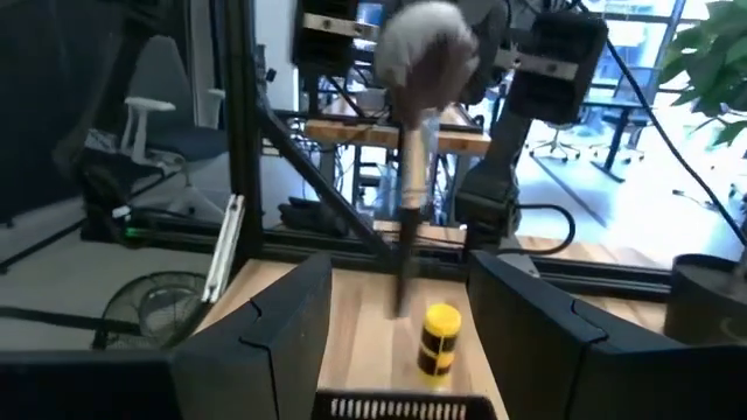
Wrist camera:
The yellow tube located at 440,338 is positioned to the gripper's right.
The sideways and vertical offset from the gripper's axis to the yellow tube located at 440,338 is 5.1 centimeters right and 17.3 centimeters down.
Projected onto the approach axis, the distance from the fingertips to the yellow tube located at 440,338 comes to 18.3 centimeters.
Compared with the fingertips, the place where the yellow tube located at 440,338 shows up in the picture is lower.
